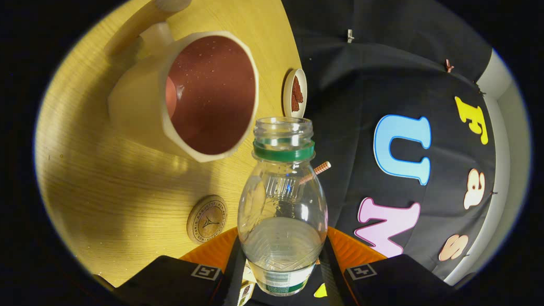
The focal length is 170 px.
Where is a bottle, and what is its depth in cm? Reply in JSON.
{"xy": [283, 212], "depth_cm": 8.9}
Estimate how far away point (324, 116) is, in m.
0.66
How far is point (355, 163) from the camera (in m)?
0.59
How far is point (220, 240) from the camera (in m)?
0.11
